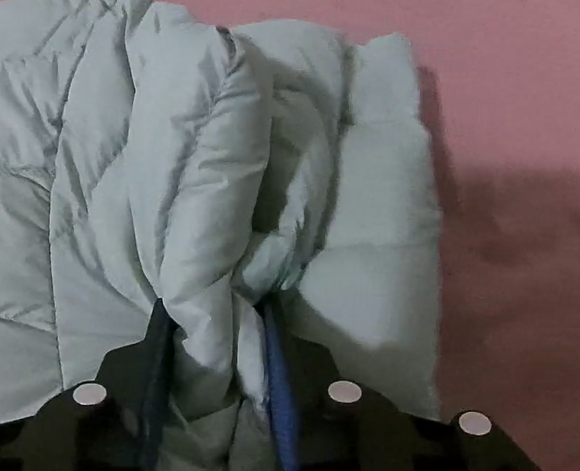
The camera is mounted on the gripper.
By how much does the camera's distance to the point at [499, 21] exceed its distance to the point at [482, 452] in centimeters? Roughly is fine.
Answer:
15
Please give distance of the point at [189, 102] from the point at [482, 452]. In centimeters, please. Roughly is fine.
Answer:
11
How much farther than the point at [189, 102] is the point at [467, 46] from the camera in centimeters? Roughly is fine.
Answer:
10
